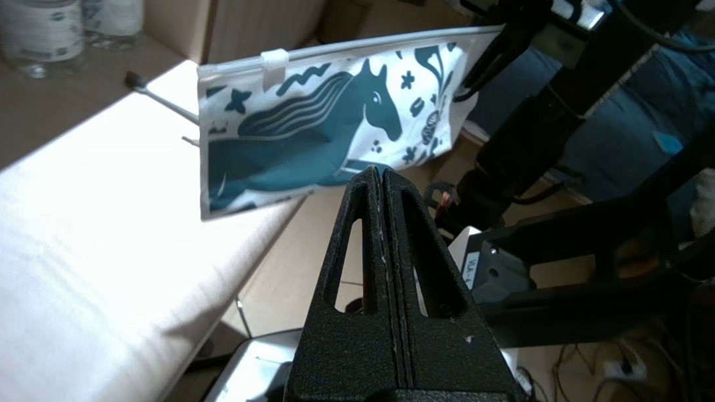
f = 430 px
Which has the larger depth value, the printed bag @ (315, 126) or pixel (16, 186)?
Answer: Pixel (16, 186) sits farther back.
For pixel (336, 124) and pixel (427, 120), which is farther from the camera?
Answer: Pixel (427, 120) is the farther one.
What's the distance from my viewpoint to pixel (156, 86)? (in millimetres)
Answer: 465 mm.
Looking at this photo, what's the depth of pixel (126, 340)? (in millimetres)
Answer: Pixel (126, 340) sits about 302 mm away.
Any idea how far the printed bag @ (315, 126) is from pixel (156, 86)? (in millimetres)
Answer: Just about 319 mm.
What is the depth value of pixel (30, 349)? (in millimetres)
Answer: Somewhere near 275 mm.
What's the depth of pixel (113, 57) in this frame? (in millimetres)
Answer: Estimated at 470 mm.
